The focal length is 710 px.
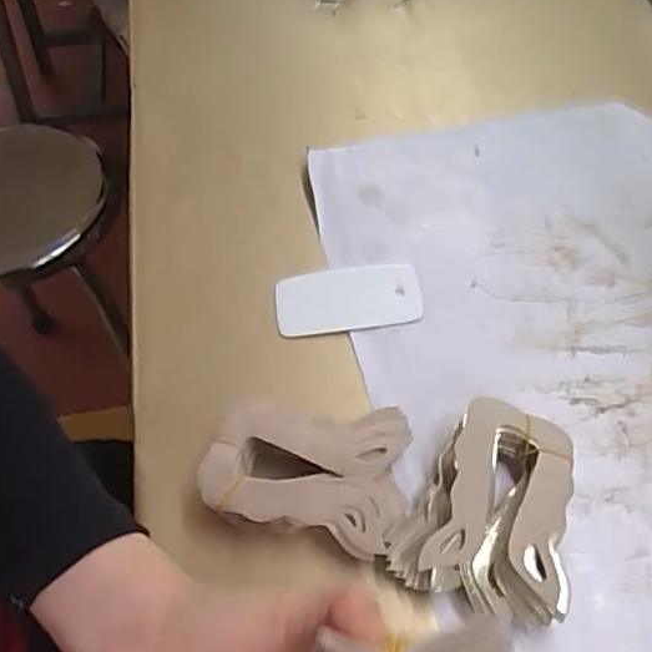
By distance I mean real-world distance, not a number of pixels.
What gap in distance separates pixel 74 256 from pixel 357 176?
46.1 centimetres

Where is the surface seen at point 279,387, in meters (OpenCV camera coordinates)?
(-0.031, 0.041, 0.476)

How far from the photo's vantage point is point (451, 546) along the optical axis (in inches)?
15.30

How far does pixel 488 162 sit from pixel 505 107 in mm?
71

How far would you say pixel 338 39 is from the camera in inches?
26.40

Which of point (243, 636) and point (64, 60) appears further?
point (64, 60)

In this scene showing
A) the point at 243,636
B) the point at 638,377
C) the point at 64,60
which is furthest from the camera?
the point at 64,60

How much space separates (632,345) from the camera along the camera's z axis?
47.7 centimetres

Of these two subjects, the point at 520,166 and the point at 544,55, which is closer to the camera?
the point at 520,166

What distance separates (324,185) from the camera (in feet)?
1.846

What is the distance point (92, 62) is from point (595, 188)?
1.340 meters

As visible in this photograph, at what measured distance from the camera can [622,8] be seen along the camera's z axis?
26.27 inches

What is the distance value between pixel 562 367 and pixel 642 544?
12.0 cm

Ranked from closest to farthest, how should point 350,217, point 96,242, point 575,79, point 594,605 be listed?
point 594,605
point 350,217
point 575,79
point 96,242

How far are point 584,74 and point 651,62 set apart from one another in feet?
0.195

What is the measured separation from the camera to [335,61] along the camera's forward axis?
2.151 ft

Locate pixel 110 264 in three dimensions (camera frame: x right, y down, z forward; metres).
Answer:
(-0.270, -0.078, 0.893)

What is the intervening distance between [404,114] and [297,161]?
0.343 feet

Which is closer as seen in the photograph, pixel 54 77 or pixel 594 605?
pixel 594 605

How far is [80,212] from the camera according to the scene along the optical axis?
3.064 ft

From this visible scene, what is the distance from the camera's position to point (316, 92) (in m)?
0.634

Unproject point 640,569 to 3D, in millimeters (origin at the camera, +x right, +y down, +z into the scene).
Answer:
(179, 138, 401)

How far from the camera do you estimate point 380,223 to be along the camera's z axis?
1.780 feet
